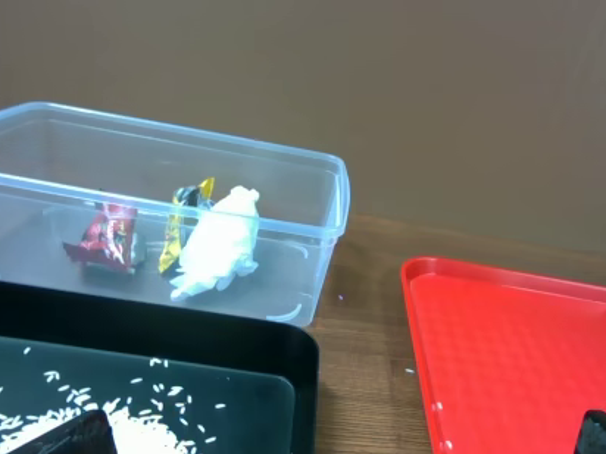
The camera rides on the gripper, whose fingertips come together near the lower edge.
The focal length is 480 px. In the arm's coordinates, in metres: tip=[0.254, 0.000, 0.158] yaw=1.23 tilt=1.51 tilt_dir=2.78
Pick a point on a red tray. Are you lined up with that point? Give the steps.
Red tray: at (543, 350)
Going straight down, the gripper lands: below the image
Error right in the image ≈ 0.218 m
Error up in the image ≈ 0.277 m
Image right, in the arm's axes = (cos(yaw), sin(yaw)) = (cos(1.23), sin(1.23)) = (0.334, 0.942)
Image up, in the arm's axes = (-sin(yaw), cos(yaw)) = (-0.942, 0.334)
Move = error right × image right + error up × image up = 0.218 × (0.334, 0.942) + 0.277 × (-0.942, 0.334) = (-0.188, 0.298) m
Goal = tip + move = (0.254, 0.000) + (-0.188, 0.298) = (0.066, 0.298) m
Distance to move = √((-0.188)² + 0.298²) = 0.352 m
Lined up (within 0.02 m)? 0.352 ≥ 0.02, so no
